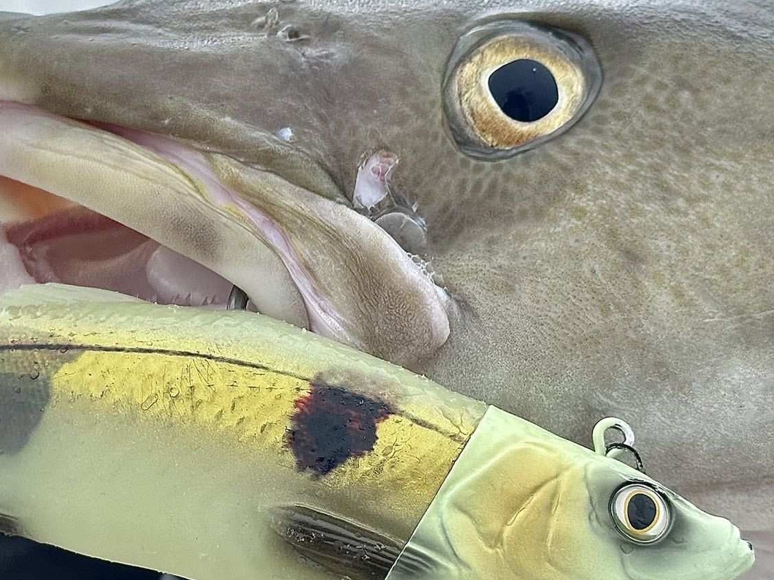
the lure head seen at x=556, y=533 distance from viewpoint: 12.9 inches
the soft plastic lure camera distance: 13.8 inches
